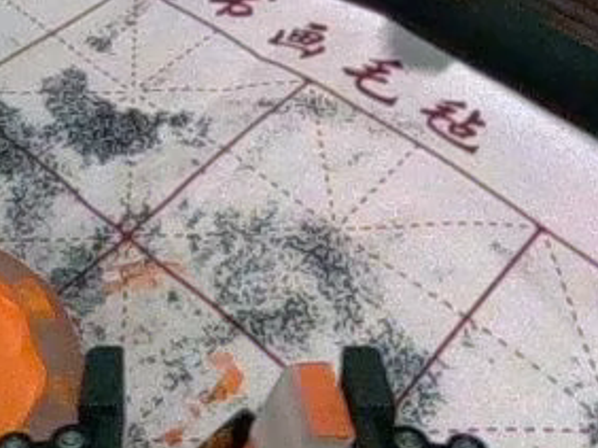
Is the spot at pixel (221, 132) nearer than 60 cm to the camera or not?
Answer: yes
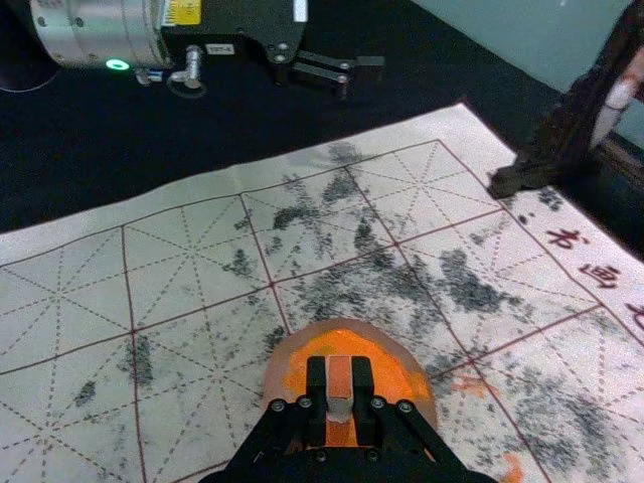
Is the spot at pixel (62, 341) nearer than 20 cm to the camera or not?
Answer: no
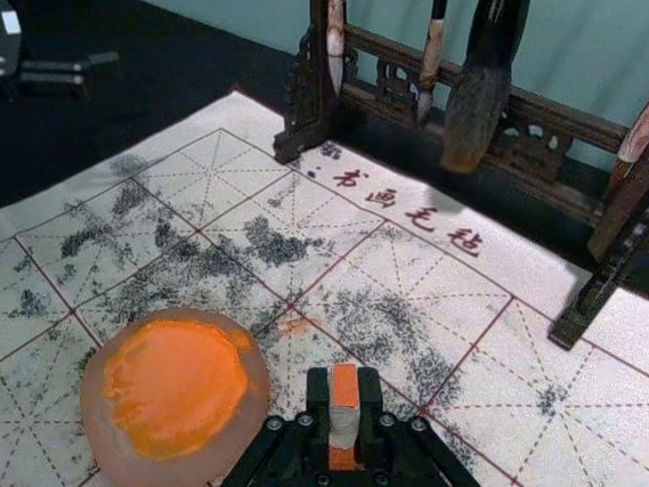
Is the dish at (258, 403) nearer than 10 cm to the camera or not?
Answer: no
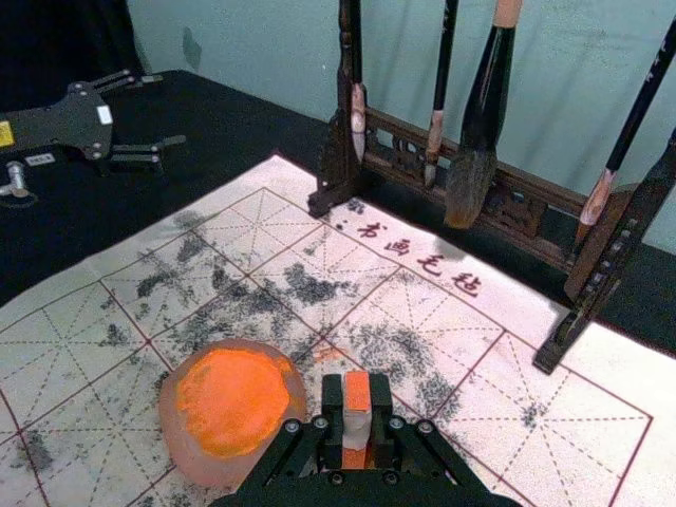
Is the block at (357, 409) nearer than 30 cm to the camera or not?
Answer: yes
